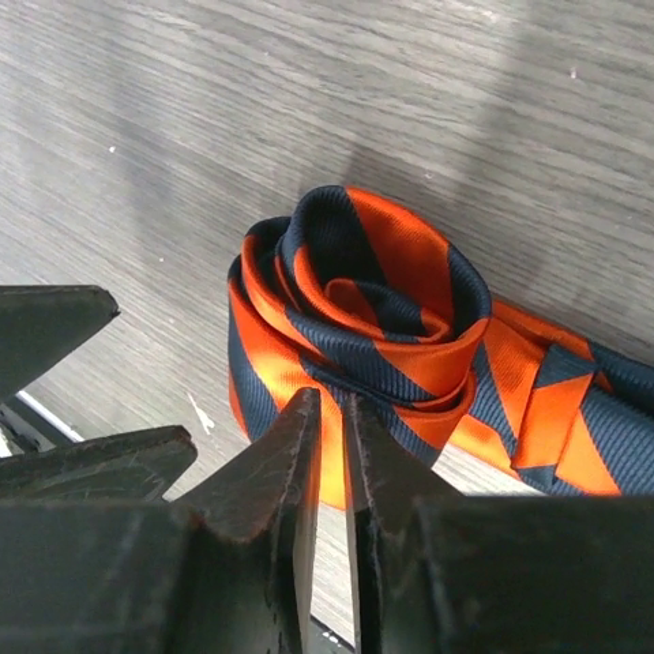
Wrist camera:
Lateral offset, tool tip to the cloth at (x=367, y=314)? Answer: 0.010 m right.
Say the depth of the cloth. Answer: 0.150 m.
